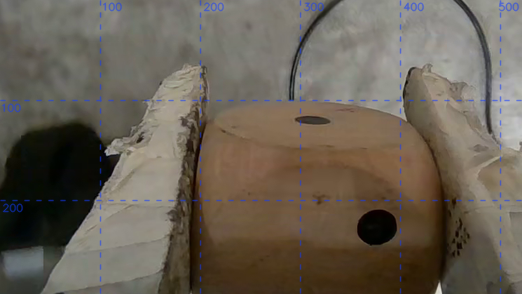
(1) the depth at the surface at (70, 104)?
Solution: approx. 22.3 inches
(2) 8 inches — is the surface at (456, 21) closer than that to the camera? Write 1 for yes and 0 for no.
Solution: 0
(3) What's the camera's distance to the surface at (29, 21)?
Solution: approx. 20.0 inches
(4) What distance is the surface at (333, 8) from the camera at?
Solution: approx. 18.7 inches
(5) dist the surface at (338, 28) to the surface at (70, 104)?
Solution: approx. 13.5 inches
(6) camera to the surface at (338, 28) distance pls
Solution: approx. 19.1 inches
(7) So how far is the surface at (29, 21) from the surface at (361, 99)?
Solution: approx. 15.5 inches
